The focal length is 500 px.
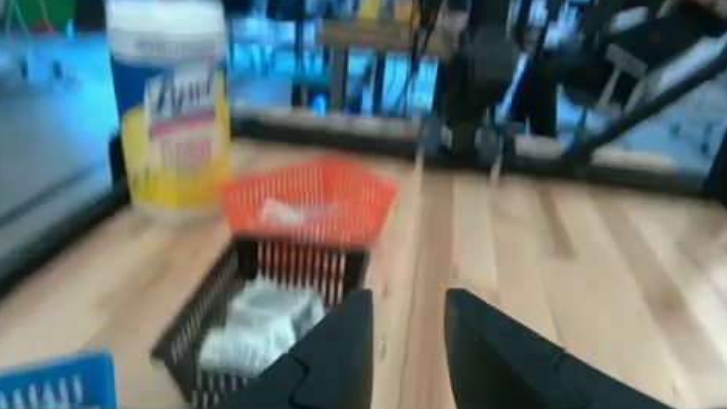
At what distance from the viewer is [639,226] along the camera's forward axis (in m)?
0.62

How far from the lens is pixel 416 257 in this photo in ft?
1.68

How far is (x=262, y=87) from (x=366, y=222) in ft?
11.44

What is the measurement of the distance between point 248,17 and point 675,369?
440.2 cm

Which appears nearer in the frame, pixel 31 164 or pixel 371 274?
pixel 371 274

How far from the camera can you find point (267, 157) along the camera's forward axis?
0.73m

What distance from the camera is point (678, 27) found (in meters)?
0.37

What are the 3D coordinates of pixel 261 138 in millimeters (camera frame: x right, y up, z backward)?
(-159, 101, -786)

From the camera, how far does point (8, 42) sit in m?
4.37

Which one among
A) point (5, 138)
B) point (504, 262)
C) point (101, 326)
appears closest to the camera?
point (101, 326)

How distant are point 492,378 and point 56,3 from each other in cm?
541.0

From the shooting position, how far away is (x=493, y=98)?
0.68 metres

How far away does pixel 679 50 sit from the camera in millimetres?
380

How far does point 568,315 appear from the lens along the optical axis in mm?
443

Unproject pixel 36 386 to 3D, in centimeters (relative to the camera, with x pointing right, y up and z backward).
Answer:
(-18.0, -10.0, -27.0)

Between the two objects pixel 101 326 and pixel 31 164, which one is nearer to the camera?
pixel 101 326

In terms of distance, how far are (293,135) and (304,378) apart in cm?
73.2

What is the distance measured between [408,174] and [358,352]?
64.5 centimetres

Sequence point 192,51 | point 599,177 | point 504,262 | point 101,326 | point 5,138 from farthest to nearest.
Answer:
point 5,138
point 599,177
point 504,262
point 192,51
point 101,326

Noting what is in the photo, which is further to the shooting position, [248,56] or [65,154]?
[248,56]

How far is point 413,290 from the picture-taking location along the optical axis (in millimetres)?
461

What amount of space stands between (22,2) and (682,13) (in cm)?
521.9

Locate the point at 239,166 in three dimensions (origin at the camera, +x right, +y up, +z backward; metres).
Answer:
(-0.171, 0.052, -0.696)
